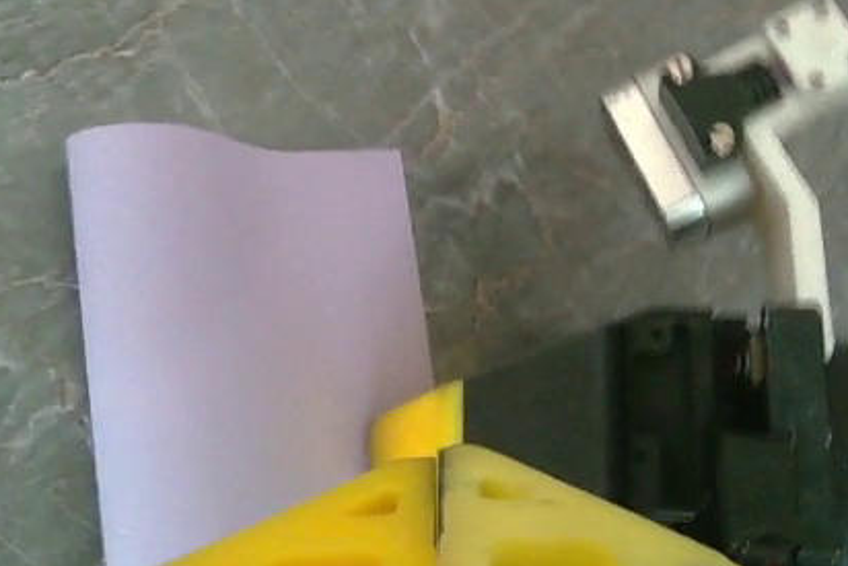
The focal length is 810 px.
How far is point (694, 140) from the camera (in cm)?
18.1
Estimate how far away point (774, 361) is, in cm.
14.1
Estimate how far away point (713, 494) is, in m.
0.15
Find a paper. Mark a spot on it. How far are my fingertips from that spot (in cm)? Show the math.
Where the fingertips would meet: pixel (453, 493), depth ≈ 9.4 cm
Paper: pixel (254, 320), depth ≈ 19.4 cm
Ahead = object depth - fingertip depth = 19.4 - 9.4 = 10.0 cm
Right of the fingertips ≈ -4.7 cm
Down from the fingertips ≈ -0.4 cm
Total distance = √(ahead² + right² + down²) = √(10.0² + (-4.7)² + (-0.4)²) = 11.1 cm
